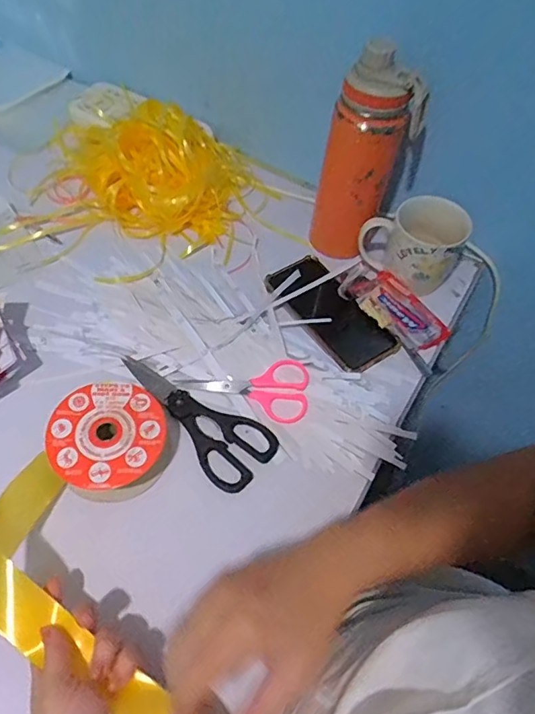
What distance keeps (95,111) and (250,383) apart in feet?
1.570

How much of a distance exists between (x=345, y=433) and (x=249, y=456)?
104 millimetres

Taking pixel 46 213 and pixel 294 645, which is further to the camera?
pixel 46 213

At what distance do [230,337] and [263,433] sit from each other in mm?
115

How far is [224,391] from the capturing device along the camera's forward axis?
21.67 inches

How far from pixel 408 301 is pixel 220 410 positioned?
0.843ft

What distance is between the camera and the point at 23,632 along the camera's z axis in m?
0.362

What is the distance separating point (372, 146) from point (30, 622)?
0.544 metres

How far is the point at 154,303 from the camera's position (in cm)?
59.6

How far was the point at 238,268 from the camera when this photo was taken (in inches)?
25.65

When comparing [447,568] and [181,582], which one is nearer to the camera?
[447,568]

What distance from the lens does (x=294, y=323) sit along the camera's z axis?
0.609 meters

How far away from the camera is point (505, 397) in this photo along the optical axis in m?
0.862

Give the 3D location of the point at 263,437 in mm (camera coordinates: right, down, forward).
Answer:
(-4, 83, 525)

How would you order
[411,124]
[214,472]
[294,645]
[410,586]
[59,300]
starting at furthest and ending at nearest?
[59,300]
[411,124]
[214,472]
[410,586]
[294,645]

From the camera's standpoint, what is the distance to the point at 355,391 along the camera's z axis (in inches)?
22.11

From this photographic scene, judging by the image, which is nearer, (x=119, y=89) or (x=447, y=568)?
(x=447, y=568)

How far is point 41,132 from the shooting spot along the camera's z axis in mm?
813

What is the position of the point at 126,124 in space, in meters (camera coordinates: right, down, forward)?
(-0.179, -0.290, 0.664)

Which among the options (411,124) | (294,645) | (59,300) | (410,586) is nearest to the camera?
(294,645)

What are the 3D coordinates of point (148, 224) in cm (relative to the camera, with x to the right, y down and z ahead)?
(-15.7, -17.2, 68.3)

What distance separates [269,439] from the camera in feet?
1.723

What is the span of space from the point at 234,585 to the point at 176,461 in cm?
21.0
